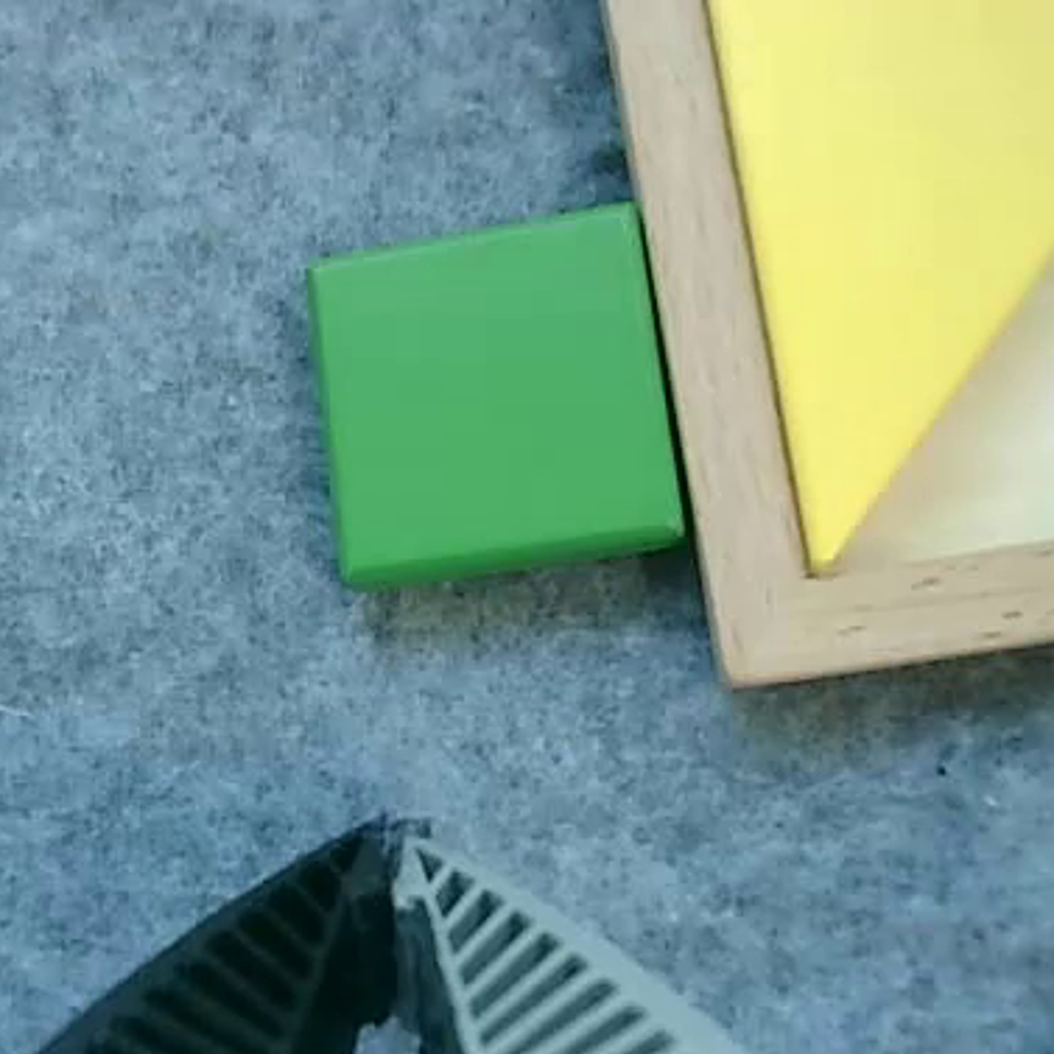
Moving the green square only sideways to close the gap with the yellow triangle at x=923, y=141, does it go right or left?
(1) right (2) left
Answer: 1
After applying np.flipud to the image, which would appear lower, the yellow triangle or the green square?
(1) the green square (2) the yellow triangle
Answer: 2
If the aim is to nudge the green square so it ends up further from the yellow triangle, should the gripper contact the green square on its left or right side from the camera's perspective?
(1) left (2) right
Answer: 2
